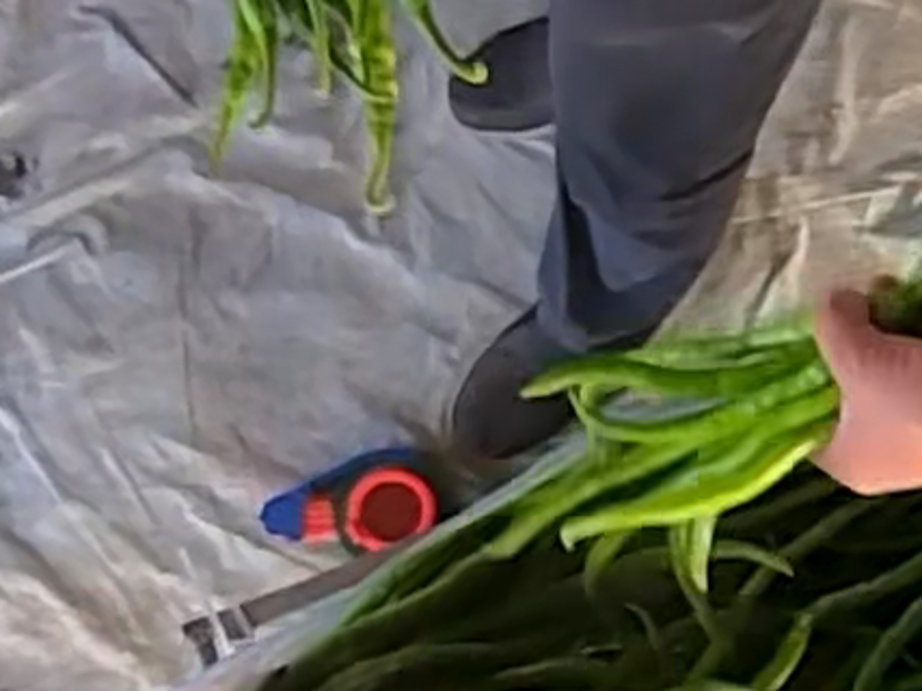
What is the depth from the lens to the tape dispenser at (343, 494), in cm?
125.9
